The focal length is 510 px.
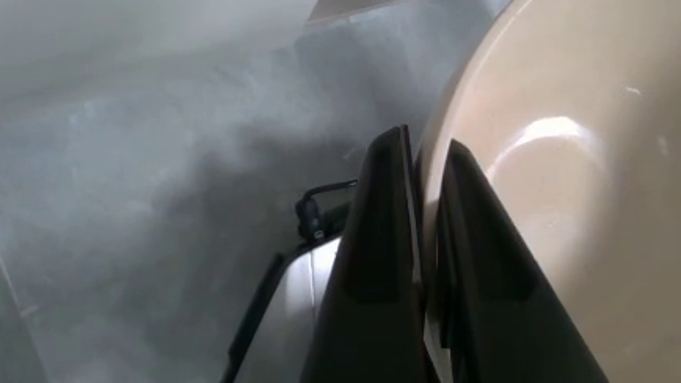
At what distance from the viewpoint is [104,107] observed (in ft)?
2.27

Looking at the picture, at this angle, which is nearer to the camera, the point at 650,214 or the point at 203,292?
the point at 650,214

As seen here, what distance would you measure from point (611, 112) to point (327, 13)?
0.54 meters

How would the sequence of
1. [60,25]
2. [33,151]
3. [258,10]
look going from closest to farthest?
[60,25] → [258,10] → [33,151]

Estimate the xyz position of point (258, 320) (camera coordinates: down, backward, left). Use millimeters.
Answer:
(132, -535, 83)

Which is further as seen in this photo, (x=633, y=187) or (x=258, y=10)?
(x=258, y=10)

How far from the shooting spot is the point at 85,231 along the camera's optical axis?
0.69 meters

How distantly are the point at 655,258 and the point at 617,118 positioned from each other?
0.05 metres

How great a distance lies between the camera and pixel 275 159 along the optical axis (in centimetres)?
75.2

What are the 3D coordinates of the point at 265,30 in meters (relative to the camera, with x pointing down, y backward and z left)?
(-0.171, -0.542, 0.078)

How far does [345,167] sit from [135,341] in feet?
1.25

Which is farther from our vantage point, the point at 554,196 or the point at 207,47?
the point at 207,47

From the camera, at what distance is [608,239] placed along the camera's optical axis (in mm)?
163

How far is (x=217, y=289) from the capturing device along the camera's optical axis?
74.6 cm

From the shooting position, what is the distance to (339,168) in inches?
30.57

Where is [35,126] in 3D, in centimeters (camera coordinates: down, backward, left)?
(-8.3, -67.0, 38.5)

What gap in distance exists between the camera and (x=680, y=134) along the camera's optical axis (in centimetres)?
15.0

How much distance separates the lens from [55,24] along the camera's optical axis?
0.34m

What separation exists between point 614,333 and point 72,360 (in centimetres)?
72.3

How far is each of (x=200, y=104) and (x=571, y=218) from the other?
634 millimetres

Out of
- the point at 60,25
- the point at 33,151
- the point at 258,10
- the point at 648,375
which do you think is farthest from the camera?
the point at 33,151

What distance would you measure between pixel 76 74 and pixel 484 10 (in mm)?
622

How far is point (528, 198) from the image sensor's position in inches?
6.22
